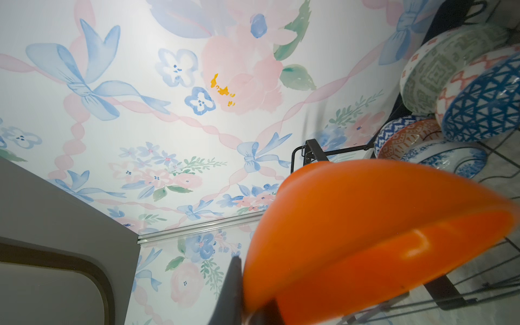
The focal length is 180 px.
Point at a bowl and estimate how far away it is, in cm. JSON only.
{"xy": [421, 131], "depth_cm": 30.9}
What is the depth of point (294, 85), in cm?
37.6
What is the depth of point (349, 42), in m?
0.325
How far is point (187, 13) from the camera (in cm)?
26.4
